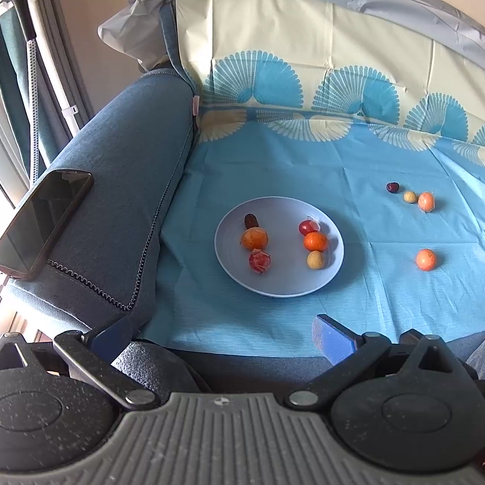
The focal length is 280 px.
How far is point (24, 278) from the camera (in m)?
0.226
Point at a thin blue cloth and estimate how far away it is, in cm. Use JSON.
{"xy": [265, 324], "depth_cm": 35.0}
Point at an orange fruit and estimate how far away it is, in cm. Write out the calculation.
Location: (315, 241)
Endpoints: (303, 241), (328, 242)
Size in pixels = √((328 - 303)² + (242 - 241)²) = 25 px
Actual size ≈ 3.8 cm
Distance from the camera = focal length × actual size / size in pixels = 280 × 3.8 / 25 = 42.6 cm
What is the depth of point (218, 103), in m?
0.675
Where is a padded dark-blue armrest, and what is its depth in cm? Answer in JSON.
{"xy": [135, 147], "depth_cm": 41.4}
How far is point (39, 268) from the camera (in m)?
0.237
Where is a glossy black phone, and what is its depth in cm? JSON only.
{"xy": [23, 248], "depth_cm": 24.2}
